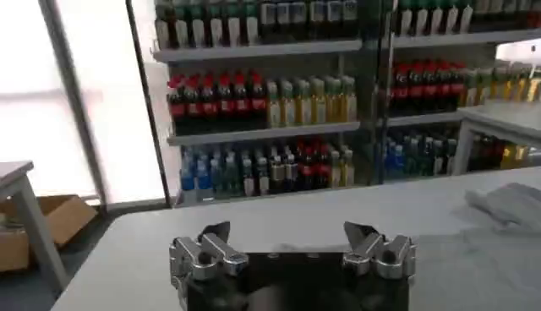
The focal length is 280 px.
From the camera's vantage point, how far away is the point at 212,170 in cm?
129.0

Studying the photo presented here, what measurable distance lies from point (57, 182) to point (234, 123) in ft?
4.814

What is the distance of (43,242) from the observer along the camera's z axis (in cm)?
89.9

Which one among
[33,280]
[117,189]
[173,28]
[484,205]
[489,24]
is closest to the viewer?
[484,205]

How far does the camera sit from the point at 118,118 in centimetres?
179.8

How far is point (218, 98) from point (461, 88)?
116.6cm

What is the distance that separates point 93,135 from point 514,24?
7.943 feet

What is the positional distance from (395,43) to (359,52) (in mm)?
160

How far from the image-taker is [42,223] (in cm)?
89.9

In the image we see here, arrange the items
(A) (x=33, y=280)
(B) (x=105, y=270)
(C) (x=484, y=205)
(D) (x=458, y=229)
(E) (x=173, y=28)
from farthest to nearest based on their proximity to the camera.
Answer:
(A) (x=33, y=280)
(E) (x=173, y=28)
(C) (x=484, y=205)
(D) (x=458, y=229)
(B) (x=105, y=270)

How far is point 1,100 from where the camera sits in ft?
5.534

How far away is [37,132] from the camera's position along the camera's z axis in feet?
5.812

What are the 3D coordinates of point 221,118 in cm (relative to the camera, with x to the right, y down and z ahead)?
(-22.6, -18.1, 125.6)

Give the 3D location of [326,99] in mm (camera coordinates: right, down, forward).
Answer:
(255, -275, 1284)

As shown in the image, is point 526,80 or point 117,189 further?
point 117,189

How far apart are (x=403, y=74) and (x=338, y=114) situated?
1.180 ft

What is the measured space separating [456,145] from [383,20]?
78.4 centimetres

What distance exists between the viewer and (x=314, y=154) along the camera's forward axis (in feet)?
4.409

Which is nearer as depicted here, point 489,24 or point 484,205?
point 484,205

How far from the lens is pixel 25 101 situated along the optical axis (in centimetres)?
170.4

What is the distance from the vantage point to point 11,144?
70.02 inches

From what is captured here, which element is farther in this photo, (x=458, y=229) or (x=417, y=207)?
(x=417, y=207)

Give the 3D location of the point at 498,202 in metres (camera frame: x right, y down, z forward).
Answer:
(0.404, 0.077, 0.492)
